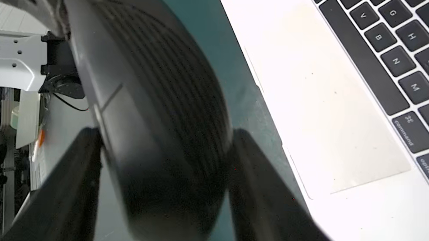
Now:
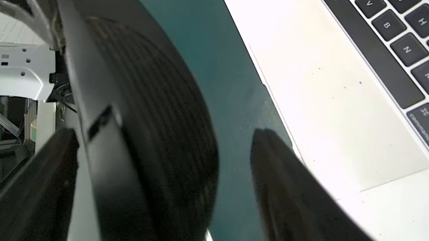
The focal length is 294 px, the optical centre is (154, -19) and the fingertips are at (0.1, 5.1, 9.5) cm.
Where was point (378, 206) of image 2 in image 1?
[360, 203]
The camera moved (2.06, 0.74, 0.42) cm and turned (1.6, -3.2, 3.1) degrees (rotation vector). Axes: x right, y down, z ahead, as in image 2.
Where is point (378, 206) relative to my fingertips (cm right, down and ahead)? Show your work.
Same point in image 1: (360, 203)
Lens distortion: small
With the camera's turn undone = (360, 203) rotated by (-1.6, 3.2, -3.1) degrees = (403, 214)
Disparity in x = 403 − 378 = 25 px
Pixels from centre = 403 − 154 = 249 px
Depth = (focal length × move right − pixels from centre × move ahead) ÷ disparity = (294 × 2.06 − 249 × 0.42) ÷ 25 = (605.64 − 104.58) ÷ 25 = 501.06 ÷ 25 = 20.0 cm
Right of the camera ≈ 15.3 cm
Down from the camera ≈ 14.4 cm
From the fingertips = (right, down, depth) − fingertips = (15.3, 14.4, 20.0) − (0.1, 5.1, 9.5) = (15.2, 9.3, 10.5) cm
Between the fingers? no
